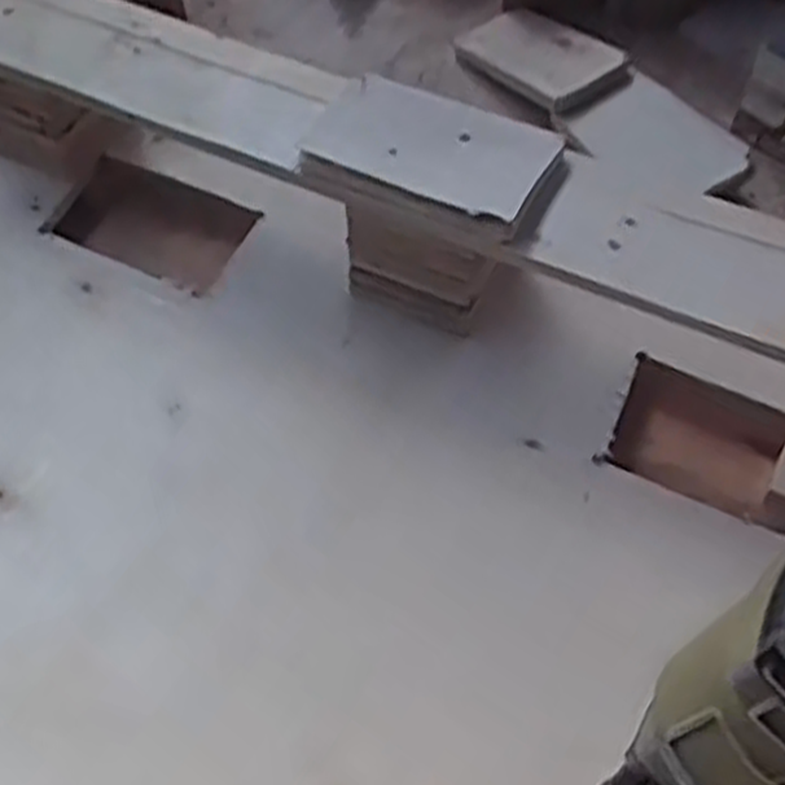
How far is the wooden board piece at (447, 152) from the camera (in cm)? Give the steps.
Endpoints: (313, 123), (535, 198)
True span ~ 14.2 cm
Apparent span = sqrt((535 - 313)**2 + (198 - 123)**2) = 234 px
Focal length ~ 1010 px
Distance = focal length * true span / apparent span = 1010 * 14.2 / 234 = 61.3 cm
